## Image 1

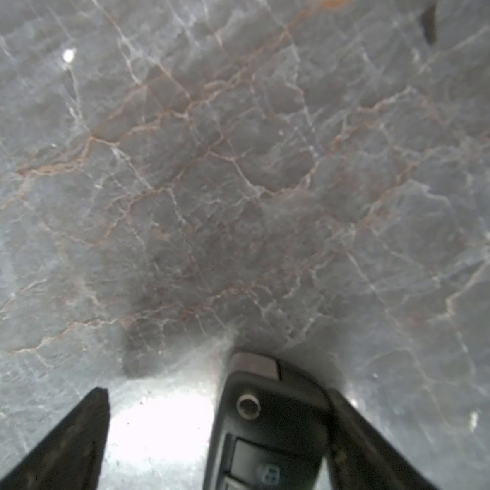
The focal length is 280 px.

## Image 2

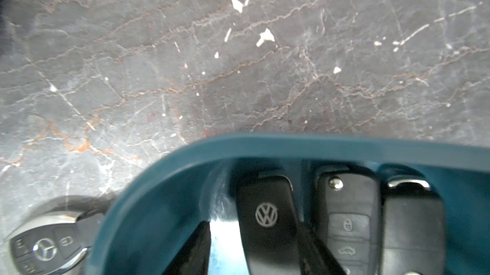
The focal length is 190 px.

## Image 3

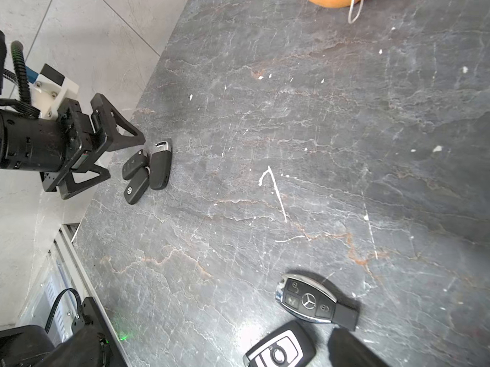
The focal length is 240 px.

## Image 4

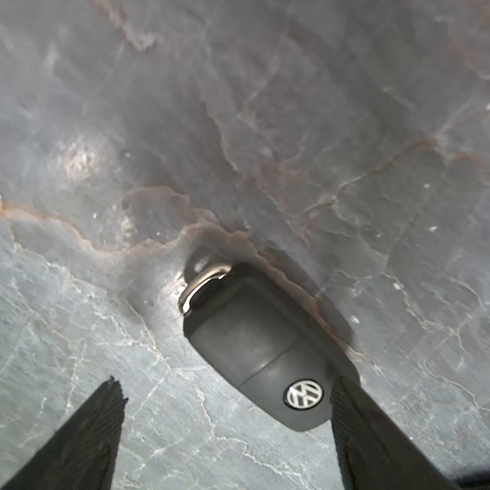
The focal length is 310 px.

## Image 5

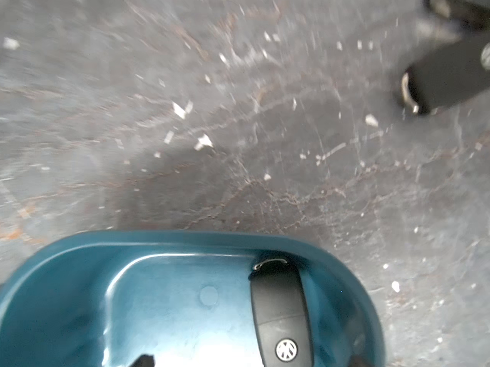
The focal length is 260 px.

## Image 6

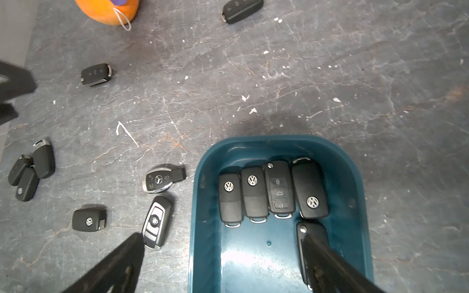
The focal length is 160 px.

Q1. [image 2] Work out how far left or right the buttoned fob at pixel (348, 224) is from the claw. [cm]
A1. 4.8 centimetres right

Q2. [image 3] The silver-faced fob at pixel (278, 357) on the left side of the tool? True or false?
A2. False

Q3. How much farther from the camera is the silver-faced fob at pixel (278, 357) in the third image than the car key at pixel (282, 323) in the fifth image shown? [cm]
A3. 7.8 centimetres

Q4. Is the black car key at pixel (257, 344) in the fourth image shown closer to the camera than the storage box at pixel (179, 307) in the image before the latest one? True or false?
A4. True

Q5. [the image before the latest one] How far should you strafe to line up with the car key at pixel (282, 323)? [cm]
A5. 1.5 centimetres right

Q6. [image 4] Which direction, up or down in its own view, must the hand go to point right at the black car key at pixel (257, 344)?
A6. Up

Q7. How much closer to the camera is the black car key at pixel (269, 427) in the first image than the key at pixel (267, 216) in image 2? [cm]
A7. 2.2 centimetres

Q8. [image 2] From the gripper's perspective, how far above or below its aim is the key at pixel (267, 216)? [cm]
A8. 0.3 centimetres up

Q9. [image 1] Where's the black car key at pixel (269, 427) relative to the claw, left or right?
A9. Right

